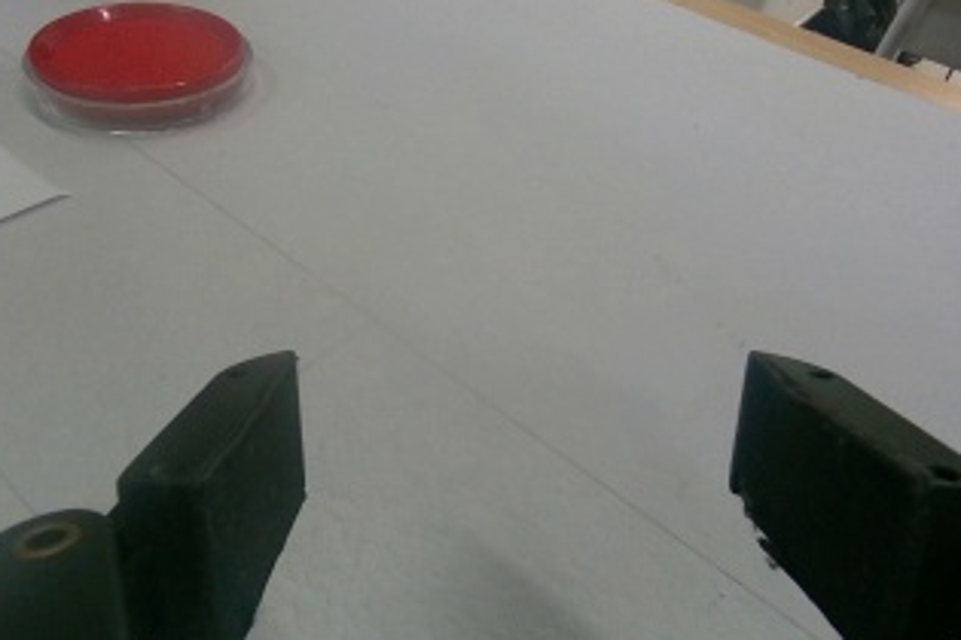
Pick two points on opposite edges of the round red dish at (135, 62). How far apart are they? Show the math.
Real size ≈ 7.5 cm
Edges: (25, 65), (248, 65)
Size in pixels = 248 − 25 = 223 px
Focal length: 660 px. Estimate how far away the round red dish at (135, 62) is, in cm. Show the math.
Distance from the camera = focal length × real size ÷ size in pixels = 660 × 7.5 ÷ 223 = 22.2 cm
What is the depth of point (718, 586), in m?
0.14
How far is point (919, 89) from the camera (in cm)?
38.1
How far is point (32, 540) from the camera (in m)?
0.06
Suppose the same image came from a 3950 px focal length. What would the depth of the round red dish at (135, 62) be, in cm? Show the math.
Distance from the camera = focal length × real size ÷ size in pixels = 3950 × 7.5 ÷ 223 = 132.8 cm
